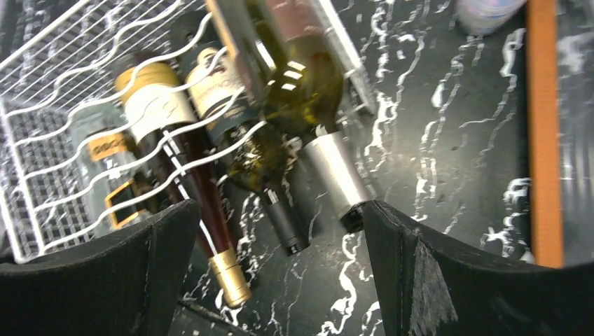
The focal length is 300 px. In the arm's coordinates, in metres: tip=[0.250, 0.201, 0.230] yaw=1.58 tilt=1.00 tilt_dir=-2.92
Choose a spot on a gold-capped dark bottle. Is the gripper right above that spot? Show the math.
Gold-capped dark bottle: at (162, 108)
Going straight down, the gripper lands at: (346, 202)
Gap right in the image ≈ -0.197 m
Gap up in the image ≈ 0.111 m
Image right, in the arm's axes = (cos(yaw), sin(yaw)) = (cos(1.58), sin(1.58)) = (-0.009, 1.000)
Image up, in the arm's axes = (-sin(yaw), cos(yaw)) = (-1.000, -0.009)
Move = gap right × image right + gap up × image up = -0.197 × (-0.009, 1.000) + 0.111 × (-1.000, -0.009) = (-0.109, -0.198) m
New position = tip + move = (0.250, 0.201) + (-0.109, -0.198) = (0.141, 0.003) m
Distance to move = √((-0.109)² + (-0.198)²) = 0.226 m
Lined up (within 0.02 m)? 0.226 ≥ 0.02, so no
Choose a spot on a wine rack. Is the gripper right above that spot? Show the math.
Wine rack: at (40, 94)
Going straight down, the gripper lands at: (346, 202)
Gap right in the image ≈ -0.364 m
Gap up in the image ≈ 0.138 m
Image right, in the arm's axes = (cos(yaw), sin(yaw)) = (cos(1.58), sin(1.58)) = (-0.009, 1.000)
Image up, in the arm's axes = (-sin(yaw), cos(yaw)) = (-1.000, -0.009)
Move = gap right × image right + gap up × image up = -0.364 × (-0.009, 1.000) + 0.138 × (-1.000, -0.009) = (-0.135, -0.365) m
New position = tip + move = (0.250, 0.201) + (-0.135, -0.365) = (0.115, -0.164) m
Distance to move = √((-0.135)² + (-0.365)²) = 0.389 m
Lined up (within 0.02 m)? 0.389 ≥ 0.02, so no
